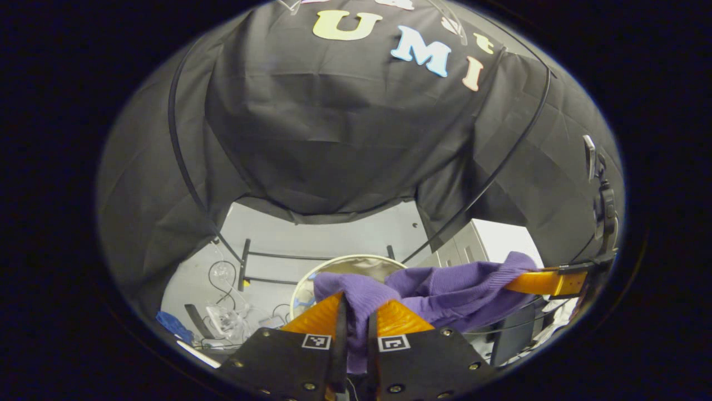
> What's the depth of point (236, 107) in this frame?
It's about 0.572 m away.
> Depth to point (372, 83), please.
Its depth is about 0.613 m.
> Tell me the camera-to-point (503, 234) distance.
Approximately 0.522 m.
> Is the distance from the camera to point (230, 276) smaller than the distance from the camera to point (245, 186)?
yes
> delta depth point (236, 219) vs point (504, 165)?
About 0.510 m.
